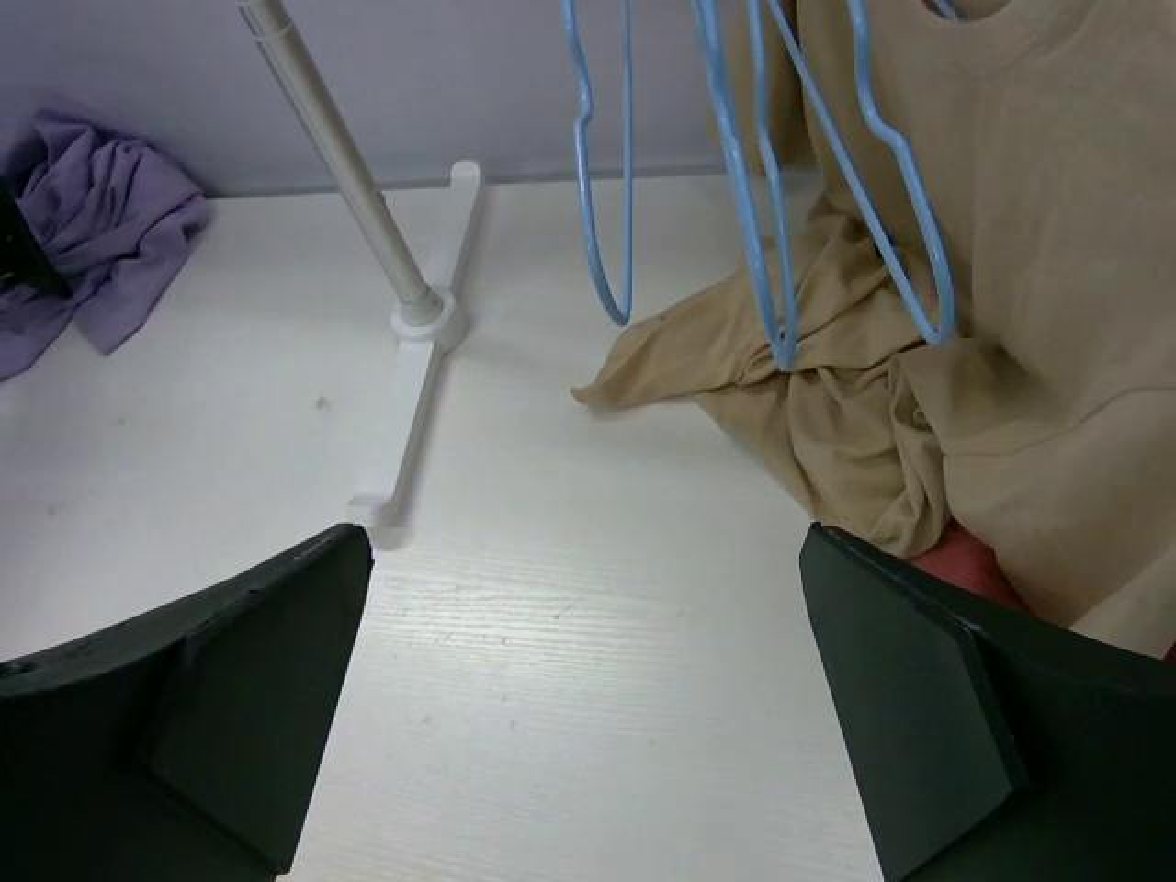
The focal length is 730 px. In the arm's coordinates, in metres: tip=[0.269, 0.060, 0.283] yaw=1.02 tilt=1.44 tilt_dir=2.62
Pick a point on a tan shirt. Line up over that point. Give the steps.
Tan shirt: pixel (1031, 427)
Where the gripper would land: (694, 768)
Error right in the picture: about 0.165 m
Error up in the picture: about 0.112 m
Picture right, in the arm's axes = (cos(yaw), sin(yaw)) = (cos(1.02), sin(1.02)) = (0.523, 0.852)
Picture up, in the arm's axes = (-sin(yaw), cos(yaw)) = (-0.852, 0.523)
Move = error right * picture right + error up * picture up = 0.165 * (0.523, 0.852) + 0.112 * (-0.852, 0.523) = (-0.009, 0.199) m
New position = tip + move = (0.269, 0.060) + (-0.009, 0.199) = (0.260, 0.259) m
Length of the move = sqrt((-0.009)^2 + 0.199^2) = 0.199 m
Lined up before moving (within 0.02 m)? 0.199 >= 0.02, so no
